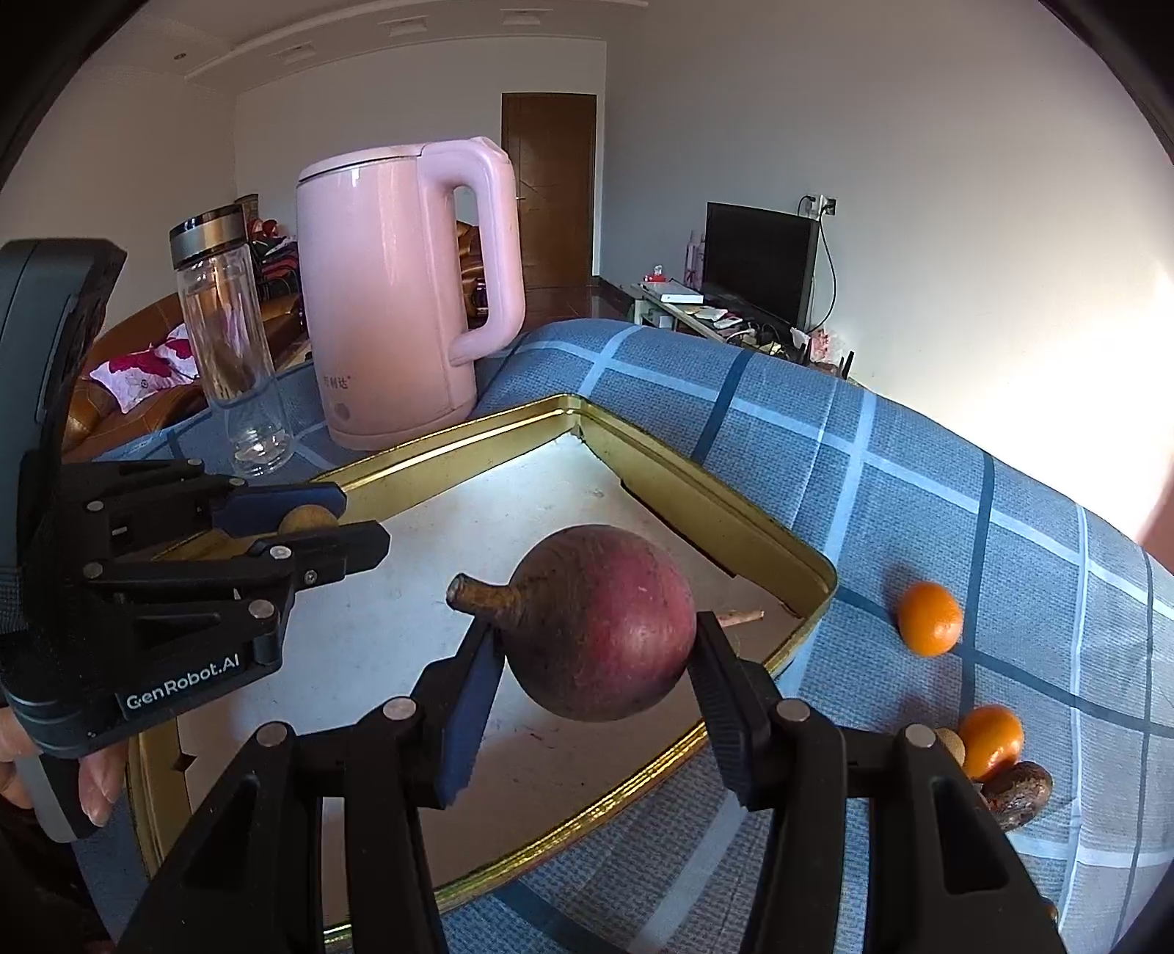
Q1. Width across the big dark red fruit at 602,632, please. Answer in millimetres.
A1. 44 millimetres

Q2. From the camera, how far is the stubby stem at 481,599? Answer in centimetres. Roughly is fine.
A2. 9 centimetres

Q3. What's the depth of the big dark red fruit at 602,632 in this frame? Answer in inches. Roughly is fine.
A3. 3 inches

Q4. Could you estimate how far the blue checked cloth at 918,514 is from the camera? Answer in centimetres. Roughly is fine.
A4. 23 centimetres

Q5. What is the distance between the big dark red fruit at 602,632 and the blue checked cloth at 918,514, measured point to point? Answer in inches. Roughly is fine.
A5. 10 inches

